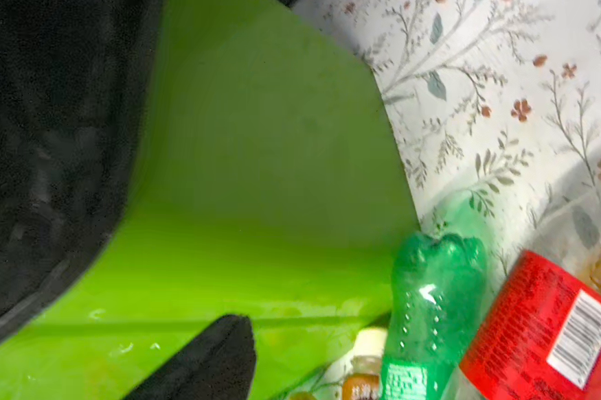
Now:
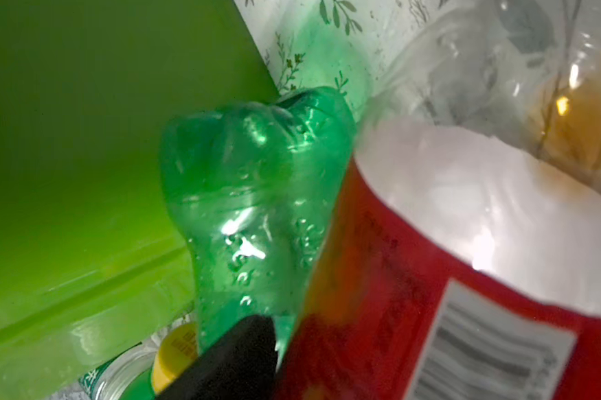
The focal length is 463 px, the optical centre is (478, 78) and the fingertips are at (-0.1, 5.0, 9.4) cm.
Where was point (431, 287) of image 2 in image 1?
[574, 292]
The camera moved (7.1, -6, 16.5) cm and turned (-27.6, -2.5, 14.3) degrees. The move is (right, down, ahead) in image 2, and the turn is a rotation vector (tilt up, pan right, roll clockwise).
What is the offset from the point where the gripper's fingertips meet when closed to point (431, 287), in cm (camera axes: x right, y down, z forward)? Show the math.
Match in image 1: (574, 292)
Lens distortion: small, but non-square pixels can throw off triangulation
Estimated depth ≈ 6.9 cm
Right of the camera ≈ -0.7 cm
Down from the camera ≈ 2.9 cm
Offset = (right, down, depth) − fingertips = (-0.7, 2.9, 6.9) − (-0.1, 5.0, 9.4) = (-0.6, -2.1, -2.5) cm
Between the fingers? no
